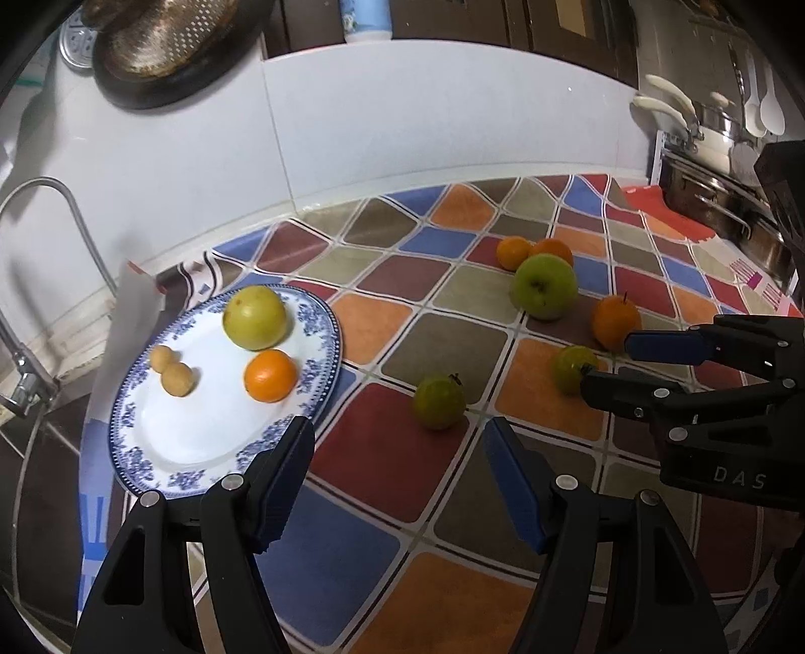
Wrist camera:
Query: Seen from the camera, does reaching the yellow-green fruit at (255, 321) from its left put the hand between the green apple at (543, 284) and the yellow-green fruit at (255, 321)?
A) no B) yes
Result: A
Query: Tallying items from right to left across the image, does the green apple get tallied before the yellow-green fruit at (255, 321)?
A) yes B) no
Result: A
